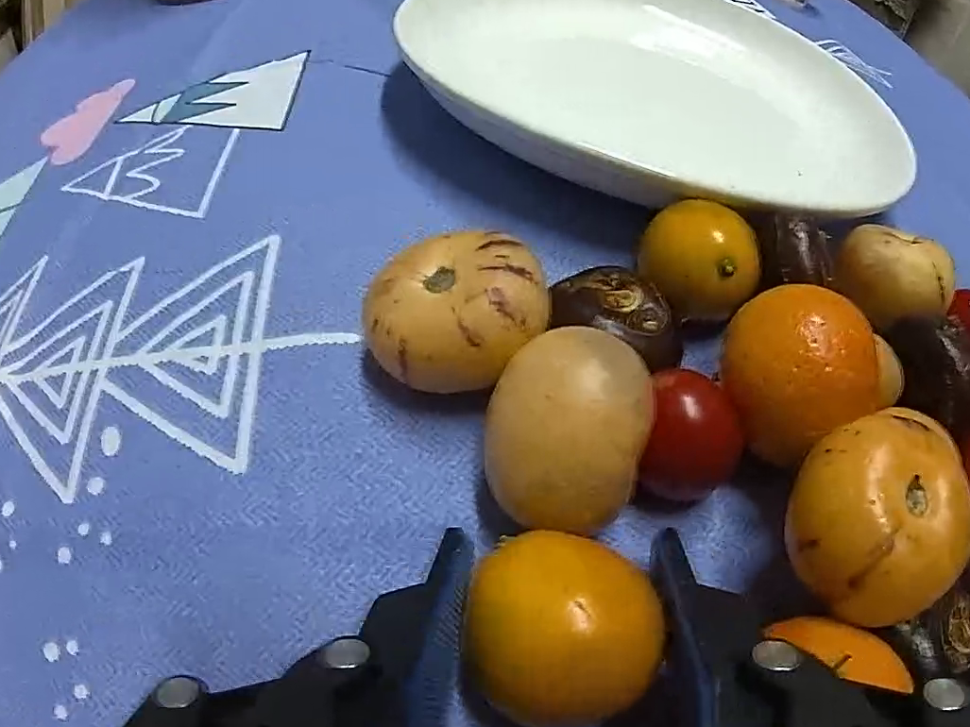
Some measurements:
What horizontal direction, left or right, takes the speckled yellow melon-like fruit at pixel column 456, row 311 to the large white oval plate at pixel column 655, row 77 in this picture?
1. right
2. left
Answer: 1
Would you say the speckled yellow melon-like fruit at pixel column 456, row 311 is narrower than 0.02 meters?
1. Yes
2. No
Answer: 2
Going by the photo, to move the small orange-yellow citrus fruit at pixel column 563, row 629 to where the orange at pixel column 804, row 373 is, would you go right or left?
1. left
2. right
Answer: 2
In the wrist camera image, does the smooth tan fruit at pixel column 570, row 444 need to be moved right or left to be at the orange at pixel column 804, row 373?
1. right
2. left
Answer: 1
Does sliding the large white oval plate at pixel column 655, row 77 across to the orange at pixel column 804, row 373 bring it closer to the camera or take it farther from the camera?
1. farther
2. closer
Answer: 2
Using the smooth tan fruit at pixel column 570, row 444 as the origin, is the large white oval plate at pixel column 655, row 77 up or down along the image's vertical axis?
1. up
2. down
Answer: 1
